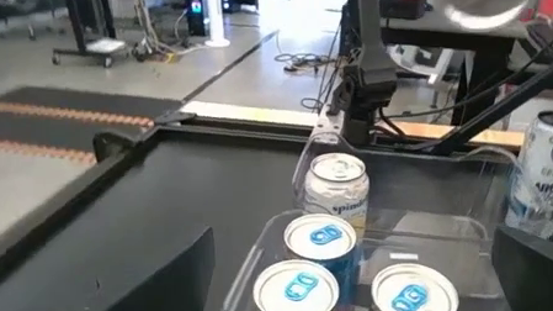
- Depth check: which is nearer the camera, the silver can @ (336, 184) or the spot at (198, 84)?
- It looks like the silver can @ (336, 184) is nearer.
